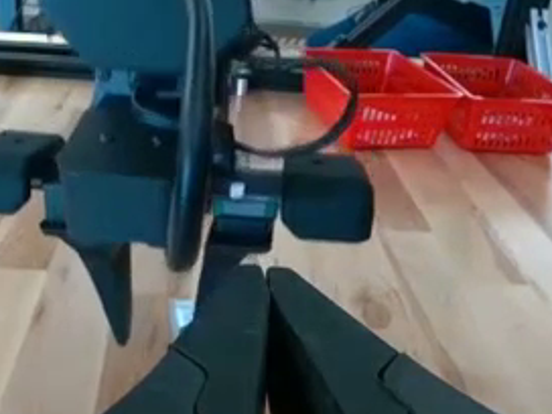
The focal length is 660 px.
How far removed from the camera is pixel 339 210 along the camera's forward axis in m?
0.280

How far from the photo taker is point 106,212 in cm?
22.5

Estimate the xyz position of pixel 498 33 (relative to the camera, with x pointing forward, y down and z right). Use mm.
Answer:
(772, -199, 252)

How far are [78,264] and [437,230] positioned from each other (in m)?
0.260

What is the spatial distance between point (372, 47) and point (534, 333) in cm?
49.5

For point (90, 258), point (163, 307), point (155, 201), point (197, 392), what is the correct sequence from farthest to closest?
point (163, 307) > point (90, 258) > point (155, 201) > point (197, 392)

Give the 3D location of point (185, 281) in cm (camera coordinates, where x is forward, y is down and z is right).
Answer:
(40.5, 4.6, -5.7)

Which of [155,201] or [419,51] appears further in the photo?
[419,51]

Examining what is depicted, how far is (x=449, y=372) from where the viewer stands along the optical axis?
36.0 centimetres

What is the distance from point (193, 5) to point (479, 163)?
48.7cm

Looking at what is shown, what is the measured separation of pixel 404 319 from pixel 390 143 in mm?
263

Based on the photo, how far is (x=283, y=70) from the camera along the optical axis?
0.741 metres

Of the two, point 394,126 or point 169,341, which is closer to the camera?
point 169,341

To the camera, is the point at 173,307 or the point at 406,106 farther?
the point at 406,106

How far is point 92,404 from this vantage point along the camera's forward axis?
30.7 cm

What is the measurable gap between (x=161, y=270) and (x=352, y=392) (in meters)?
0.353

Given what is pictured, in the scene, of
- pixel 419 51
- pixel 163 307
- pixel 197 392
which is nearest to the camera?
pixel 197 392

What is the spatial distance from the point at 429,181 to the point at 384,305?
198 millimetres

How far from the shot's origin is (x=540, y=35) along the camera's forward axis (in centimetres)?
74.7

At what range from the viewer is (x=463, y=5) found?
2.603ft

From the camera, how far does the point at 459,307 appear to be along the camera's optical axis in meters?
0.412

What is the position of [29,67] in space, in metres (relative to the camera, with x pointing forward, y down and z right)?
(0.718, -0.158, -0.280)

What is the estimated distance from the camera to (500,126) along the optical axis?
631mm
